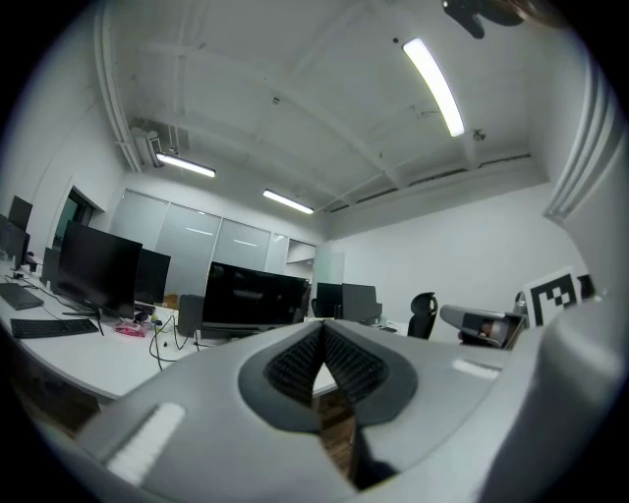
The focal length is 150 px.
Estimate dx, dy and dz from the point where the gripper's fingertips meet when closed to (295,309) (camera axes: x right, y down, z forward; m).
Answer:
(-0.145, 0.342, 0.811)

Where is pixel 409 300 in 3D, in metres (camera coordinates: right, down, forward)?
(1.574, 0.855, 2.185)

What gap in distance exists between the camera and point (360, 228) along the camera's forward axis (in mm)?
3548

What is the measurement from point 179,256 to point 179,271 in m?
0.285

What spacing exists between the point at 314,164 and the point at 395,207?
1945 millimetres

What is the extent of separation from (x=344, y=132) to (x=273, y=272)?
3125 millimetres

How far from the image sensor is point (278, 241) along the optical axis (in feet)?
11.756

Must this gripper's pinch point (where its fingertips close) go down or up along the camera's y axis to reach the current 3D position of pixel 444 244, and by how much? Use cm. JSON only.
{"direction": "up", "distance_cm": 14.3}

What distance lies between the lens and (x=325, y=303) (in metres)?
1.497

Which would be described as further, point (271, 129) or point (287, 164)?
point (287, 164)

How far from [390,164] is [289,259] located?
3.183 metres

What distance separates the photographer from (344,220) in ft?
13.508

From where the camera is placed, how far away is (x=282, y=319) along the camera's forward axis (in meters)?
0.860

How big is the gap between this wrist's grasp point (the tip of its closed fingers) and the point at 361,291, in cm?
141.9

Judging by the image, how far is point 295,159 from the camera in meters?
2.786

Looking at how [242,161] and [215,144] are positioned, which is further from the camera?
[242,161]

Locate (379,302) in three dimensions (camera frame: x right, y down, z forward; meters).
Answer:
(1.222, 1.009, 2.619)

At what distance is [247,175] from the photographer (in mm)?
3221

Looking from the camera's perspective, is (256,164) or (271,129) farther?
(256,164)

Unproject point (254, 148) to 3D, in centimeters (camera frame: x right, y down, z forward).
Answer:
(-116.8, -190.2, 233.6)

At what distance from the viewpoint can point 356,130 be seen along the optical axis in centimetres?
188.7

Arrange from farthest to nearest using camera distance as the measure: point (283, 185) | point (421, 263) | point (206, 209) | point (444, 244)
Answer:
1. point (283, 185)
2. point (206, 209)
3. point (421, 263)
4. point (444, 244)

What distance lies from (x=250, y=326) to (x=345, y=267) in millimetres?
3022

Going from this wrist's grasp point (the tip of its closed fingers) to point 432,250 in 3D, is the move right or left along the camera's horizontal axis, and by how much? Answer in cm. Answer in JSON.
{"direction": "right", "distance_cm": 191.7}

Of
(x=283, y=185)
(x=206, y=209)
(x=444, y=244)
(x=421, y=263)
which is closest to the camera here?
(x=444, y=244)

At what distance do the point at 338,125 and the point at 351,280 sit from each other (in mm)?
3005

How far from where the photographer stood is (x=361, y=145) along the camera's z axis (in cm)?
202.0
